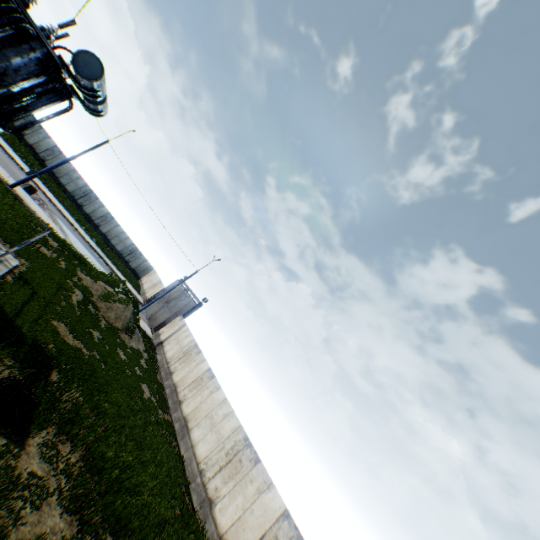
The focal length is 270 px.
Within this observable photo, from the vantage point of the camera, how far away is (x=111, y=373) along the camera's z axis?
1418 centimetres

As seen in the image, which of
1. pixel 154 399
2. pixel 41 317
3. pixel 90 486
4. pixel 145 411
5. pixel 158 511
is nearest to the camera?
pixel 90 486

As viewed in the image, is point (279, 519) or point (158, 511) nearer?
point (158, 511)

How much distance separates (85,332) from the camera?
14719 millimetres

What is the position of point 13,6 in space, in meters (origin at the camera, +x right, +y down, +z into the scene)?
(-6.59, -6.78, 6.95)

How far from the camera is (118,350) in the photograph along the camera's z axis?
18.0 metres

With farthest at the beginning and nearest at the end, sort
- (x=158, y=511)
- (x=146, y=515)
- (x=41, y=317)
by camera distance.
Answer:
1. (x=41, y=317)
2. (x=158, y=511)
3. (x=146, y=515)

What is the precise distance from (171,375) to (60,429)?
13881 mm

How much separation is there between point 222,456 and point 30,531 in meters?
9.66

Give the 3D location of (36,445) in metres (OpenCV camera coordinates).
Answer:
(-6.64, 4.98, 7.68)

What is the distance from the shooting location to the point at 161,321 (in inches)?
1227

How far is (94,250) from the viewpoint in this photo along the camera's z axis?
107 feet

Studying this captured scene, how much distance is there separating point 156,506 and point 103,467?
101 inches

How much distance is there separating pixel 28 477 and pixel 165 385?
591 inches

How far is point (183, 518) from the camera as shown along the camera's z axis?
11.5m

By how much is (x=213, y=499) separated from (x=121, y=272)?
33.0 meters

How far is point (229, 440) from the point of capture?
15.0 m

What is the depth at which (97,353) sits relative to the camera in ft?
49.0

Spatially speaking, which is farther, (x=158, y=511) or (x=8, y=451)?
(x=158, y=511)

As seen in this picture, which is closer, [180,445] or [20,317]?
[20,317]

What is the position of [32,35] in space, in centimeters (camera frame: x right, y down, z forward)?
(-642, -633, 730)

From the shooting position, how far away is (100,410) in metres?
11.0

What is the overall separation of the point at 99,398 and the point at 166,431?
17.8 ft
